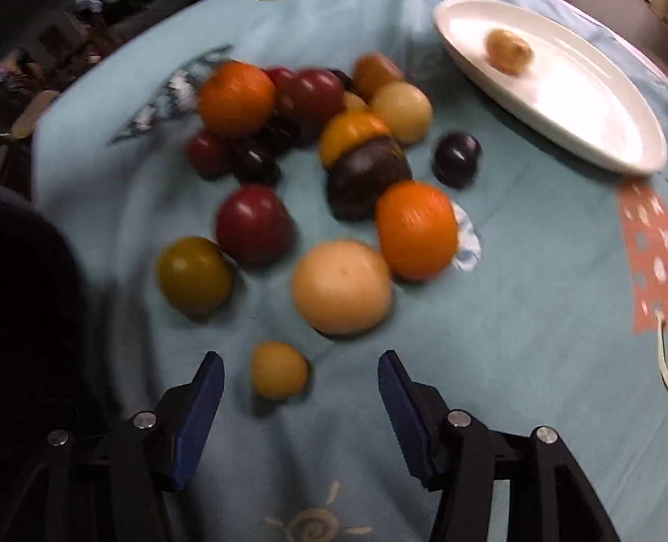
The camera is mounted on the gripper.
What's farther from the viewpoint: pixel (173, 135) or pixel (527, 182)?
pixel (173, 135)
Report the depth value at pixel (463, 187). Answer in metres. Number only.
0.175
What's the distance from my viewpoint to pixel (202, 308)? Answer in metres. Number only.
0.141
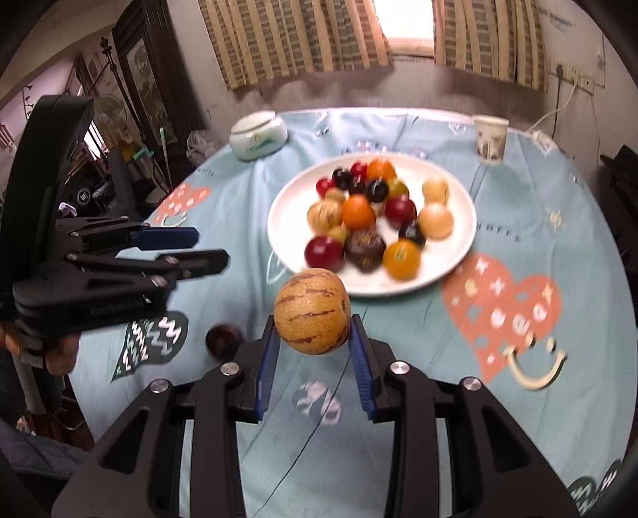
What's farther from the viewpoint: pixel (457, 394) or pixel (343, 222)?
pixel (343, 222)
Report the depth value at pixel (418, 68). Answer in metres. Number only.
0.714
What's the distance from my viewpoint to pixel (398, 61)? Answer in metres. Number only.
0.726
